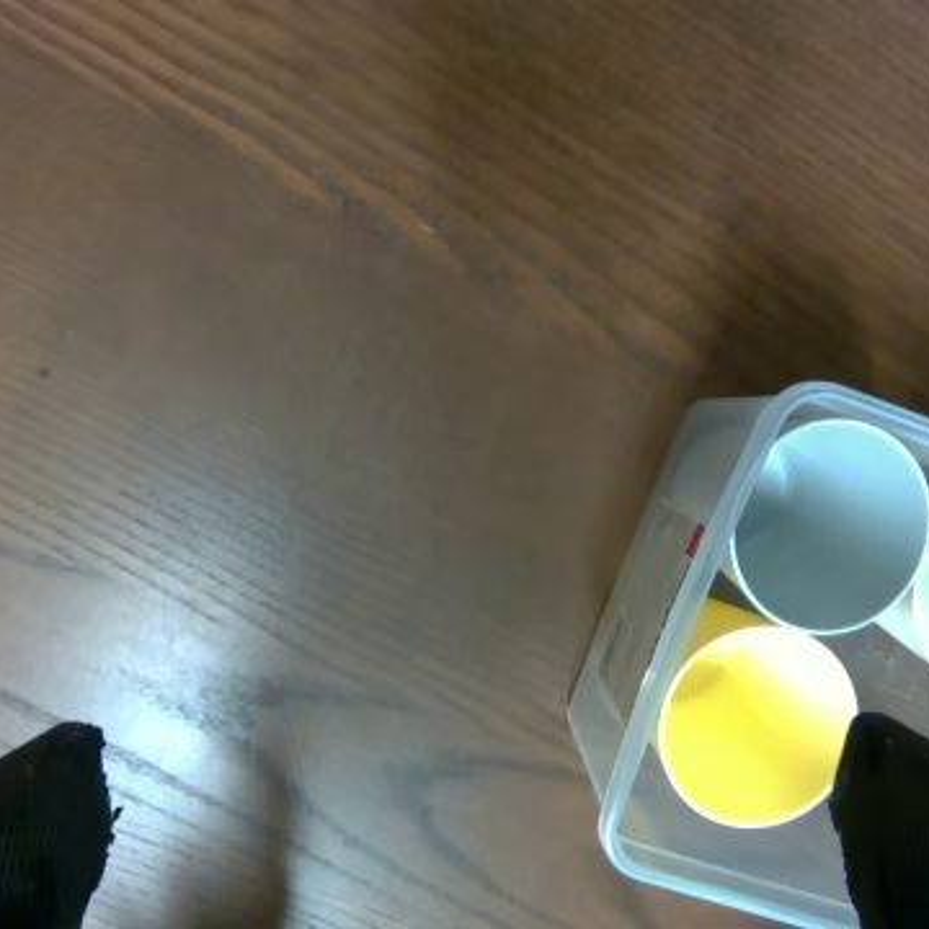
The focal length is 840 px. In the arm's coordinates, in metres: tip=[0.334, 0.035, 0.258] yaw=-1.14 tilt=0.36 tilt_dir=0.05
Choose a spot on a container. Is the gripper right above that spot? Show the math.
Container: pixel (749, 886)
Spot straight below the gripper: (367, 469)
Error right in the picture ≈ 0.137 m
Error up in the picture ≈ -0.147 m
Picture right, in the arm's axes = (cos(yaw), sin(yaw)) = (cos(-1.14), sin(-1.14)) = (0.418, -0.909)
Picture up, in the arm's axes = (-sin(yaw), cos(yaw)) = (0.909, 0.418)
Move = error right × picture right + error up × picture up = 0.137 × (0.418, -0.909) + (-0.147) × (0.909, 0.418) = (-0.076, -0.186) m
Target = tip + move = (0.334, 0.035) + (-0.076, -0.186) = (0.258, -0.151) m
Length of the move = √((-0.076)² + (-0.186)²) = 0.201 m
Lined up (within 0.02 m)? 0.201 ≥ 0.02, so no
